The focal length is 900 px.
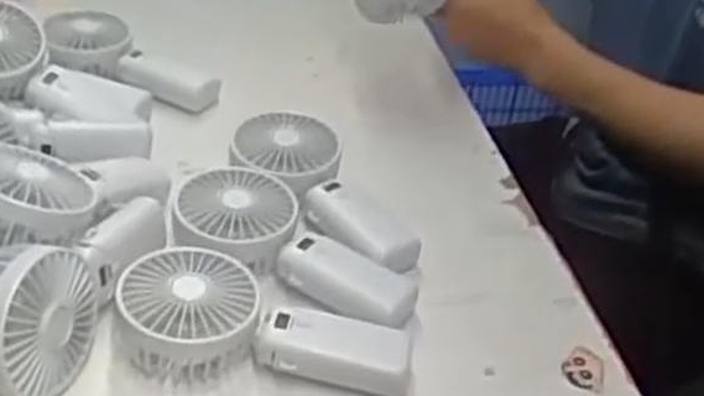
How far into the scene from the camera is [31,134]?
26.43 inches

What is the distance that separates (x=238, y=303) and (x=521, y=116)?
1327mm

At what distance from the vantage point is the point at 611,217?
3.102 ft

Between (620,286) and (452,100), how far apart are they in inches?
9.53

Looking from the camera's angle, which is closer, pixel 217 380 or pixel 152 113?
pixel 217 380

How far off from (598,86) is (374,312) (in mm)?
334

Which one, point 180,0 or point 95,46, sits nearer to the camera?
point 95,46

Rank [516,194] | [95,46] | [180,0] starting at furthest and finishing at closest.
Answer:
[180,0] → [95,46] → [516,194]

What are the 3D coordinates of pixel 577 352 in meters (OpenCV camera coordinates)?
(0.147, 0.101, 0.593)

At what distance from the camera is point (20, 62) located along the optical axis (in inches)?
28.90

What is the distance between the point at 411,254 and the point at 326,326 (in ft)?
0.355

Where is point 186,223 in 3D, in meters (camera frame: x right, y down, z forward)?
(-0.112, 0.017, 0.606)

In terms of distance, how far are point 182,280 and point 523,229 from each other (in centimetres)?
29.2

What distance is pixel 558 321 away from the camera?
2.037ft

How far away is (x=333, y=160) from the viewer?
2.274 ft

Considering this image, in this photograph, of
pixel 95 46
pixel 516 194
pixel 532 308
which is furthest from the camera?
pixel 95 46

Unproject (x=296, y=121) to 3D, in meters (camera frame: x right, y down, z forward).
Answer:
(-0.044, -0.061, 0.714)

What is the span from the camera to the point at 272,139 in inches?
27.44

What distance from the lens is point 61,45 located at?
0.821 m

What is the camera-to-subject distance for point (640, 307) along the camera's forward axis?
851 millimetres

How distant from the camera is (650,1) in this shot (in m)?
0.859

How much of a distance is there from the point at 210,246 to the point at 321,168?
0.415 feet

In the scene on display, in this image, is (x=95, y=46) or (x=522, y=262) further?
(x=95, y=46)
